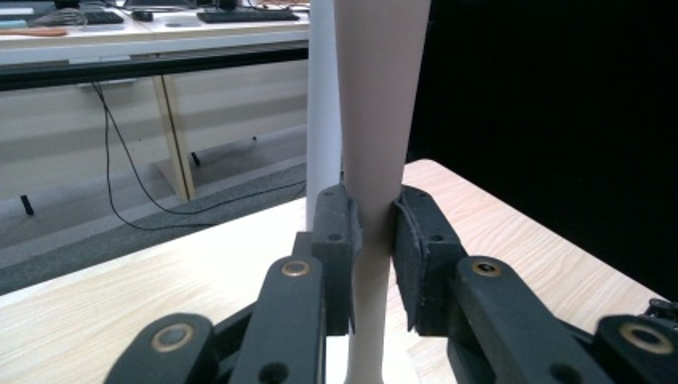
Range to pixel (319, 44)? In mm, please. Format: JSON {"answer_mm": 158}
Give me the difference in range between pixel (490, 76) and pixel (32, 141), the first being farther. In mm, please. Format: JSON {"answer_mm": 204}
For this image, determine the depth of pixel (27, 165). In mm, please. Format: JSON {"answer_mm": 1149}
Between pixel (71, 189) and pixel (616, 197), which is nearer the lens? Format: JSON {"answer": "pixel (616, 197)"}
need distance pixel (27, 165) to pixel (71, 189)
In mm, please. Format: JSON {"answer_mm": 490}
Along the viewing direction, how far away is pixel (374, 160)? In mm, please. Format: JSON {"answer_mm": 88}
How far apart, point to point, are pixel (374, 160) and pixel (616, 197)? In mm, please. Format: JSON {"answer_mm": 1377}
